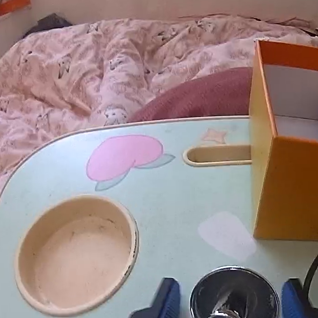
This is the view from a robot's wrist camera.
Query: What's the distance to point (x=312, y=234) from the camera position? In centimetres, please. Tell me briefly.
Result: Seen from the camera, point (x=312, y=234) lies at a depth of 13 cm.
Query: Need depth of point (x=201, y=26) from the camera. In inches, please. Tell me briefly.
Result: The camera is separated from point (x=201, y=26) by 36 in.
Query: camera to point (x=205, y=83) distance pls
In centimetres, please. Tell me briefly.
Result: The distance from the camera to point (x=205, y=83) is 30 cm.
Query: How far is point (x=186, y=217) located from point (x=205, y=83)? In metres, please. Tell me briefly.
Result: Point (x=186, y=217) and point (x=205, y=83) sit about 0.19 m from each other.
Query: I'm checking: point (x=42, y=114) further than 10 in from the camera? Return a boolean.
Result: true
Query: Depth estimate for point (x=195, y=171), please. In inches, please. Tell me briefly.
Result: In this image, the depth of point (x=195, y=171) is roughly 7 in.
